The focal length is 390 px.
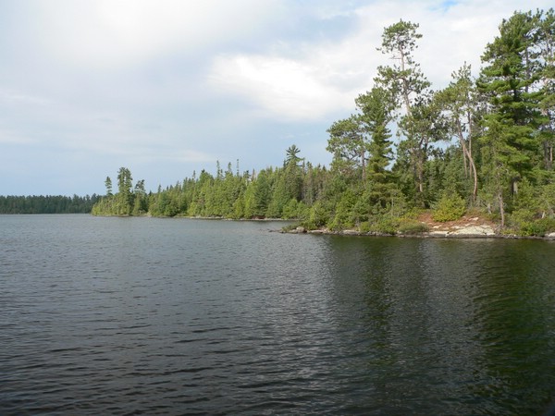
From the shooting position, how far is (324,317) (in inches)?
771

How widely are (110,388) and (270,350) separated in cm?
582

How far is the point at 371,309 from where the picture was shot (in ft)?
68.9

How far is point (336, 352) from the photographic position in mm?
14953

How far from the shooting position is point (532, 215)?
55844 millimetres

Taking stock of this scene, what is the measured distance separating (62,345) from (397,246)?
41.4 m

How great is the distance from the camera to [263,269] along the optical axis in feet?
113

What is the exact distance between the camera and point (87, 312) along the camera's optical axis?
67.8 ft

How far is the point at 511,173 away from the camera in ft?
188

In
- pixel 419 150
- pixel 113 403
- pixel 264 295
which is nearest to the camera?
pixel 113 403

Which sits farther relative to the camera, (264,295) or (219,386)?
(264,295)

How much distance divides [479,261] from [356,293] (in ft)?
56.8

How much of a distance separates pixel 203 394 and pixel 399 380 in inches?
245

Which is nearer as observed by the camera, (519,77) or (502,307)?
(502,307)

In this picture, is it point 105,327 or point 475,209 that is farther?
point 475,209

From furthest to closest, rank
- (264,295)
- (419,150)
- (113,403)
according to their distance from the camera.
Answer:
(419,150)
(264,295)
(113,403)

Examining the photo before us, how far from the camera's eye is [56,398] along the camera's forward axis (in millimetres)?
11484

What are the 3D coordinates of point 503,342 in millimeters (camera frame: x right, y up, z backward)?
(9158, -5450, -15789)

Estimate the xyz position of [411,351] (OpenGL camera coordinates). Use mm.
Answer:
(5134, -5525, -14977)

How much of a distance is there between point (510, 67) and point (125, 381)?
66131mm

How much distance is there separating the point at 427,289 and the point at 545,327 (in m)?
8.30

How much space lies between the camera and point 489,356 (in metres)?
14.4

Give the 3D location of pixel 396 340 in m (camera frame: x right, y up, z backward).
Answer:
(4.94, -5.52, -16.20)
